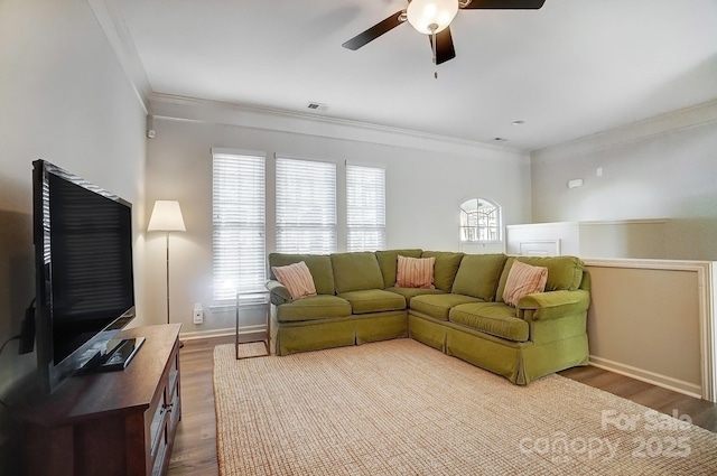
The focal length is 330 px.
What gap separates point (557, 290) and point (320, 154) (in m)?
3.26

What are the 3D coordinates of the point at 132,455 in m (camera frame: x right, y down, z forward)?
(-0.75, 0.72, 1.12)

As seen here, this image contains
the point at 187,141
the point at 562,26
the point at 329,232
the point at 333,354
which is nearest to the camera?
the point at 562,26

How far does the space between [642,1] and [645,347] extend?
2.57m

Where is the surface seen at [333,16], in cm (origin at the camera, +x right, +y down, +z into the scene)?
(-19, -165, 249)

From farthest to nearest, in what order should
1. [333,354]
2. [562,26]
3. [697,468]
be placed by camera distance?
[333,354]
[562,26]
[697,468]

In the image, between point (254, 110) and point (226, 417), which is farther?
point (254, 110)

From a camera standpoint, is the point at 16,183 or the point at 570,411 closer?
the point at 16,183

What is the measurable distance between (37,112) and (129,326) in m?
2.21

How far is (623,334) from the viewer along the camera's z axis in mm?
2820

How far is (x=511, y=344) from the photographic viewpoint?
2.61 m

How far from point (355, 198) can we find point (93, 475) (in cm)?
408

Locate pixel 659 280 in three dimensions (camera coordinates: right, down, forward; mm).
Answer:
(2342, 331, 2605)

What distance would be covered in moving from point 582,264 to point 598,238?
223 cm

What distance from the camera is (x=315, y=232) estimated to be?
4.58m

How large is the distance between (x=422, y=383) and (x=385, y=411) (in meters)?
0.52

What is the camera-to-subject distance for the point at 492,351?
2758 millimetres

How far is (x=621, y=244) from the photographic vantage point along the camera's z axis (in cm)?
464

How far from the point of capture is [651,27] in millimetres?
2627

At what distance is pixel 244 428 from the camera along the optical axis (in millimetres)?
2020

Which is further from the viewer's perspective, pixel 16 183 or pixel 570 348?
pixel 570 348

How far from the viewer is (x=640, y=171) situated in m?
4.81

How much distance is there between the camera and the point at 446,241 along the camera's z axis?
565 cm
